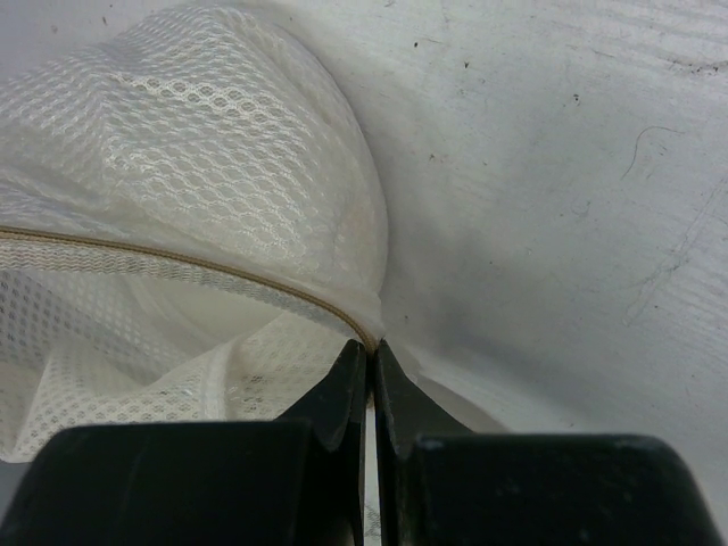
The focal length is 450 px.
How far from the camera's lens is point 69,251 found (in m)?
0.110

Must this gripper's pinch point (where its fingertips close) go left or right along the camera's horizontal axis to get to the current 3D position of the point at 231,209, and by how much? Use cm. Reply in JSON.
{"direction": "left", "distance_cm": 3.9}

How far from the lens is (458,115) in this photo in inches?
5.68

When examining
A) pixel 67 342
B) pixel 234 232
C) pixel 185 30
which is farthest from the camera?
pixel 67 342

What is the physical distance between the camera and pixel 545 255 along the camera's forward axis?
0.483ft

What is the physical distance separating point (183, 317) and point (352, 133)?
0.119 meters

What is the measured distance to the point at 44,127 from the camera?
0.132 meters

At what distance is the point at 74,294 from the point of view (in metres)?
0.182

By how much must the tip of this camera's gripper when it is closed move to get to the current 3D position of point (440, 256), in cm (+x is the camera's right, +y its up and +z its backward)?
(2.6, 2.7, -1.5)

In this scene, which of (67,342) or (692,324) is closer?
(692,324)

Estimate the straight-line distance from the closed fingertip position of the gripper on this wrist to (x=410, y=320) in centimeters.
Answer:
3.4

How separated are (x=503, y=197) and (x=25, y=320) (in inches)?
7.18

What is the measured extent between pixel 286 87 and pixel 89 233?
2.93 inches

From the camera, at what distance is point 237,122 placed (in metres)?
0.138

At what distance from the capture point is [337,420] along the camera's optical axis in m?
0.080

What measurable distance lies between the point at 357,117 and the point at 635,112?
87 mm

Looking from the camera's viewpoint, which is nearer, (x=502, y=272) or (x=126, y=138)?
(x=126, y=138)

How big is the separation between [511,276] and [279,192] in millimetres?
83

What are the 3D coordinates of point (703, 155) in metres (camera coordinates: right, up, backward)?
(0.090, 0.034, -0.120)

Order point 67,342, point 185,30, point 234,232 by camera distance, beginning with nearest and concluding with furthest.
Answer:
1. point 234,232
2. point 185,30
3. point 67,342

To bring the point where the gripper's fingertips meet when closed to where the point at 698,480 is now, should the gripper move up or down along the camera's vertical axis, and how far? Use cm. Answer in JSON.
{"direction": "down", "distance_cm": 5.0}

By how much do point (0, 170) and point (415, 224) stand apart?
12.8 centimetres

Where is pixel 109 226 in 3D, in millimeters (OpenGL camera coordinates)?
(-69, 14, -116)

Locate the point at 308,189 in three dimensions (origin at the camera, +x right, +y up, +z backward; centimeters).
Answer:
(-2.0, 2.8, -13.7)

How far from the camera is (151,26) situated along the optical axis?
159 mm

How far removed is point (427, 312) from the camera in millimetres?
175

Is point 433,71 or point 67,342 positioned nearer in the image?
point 433,71
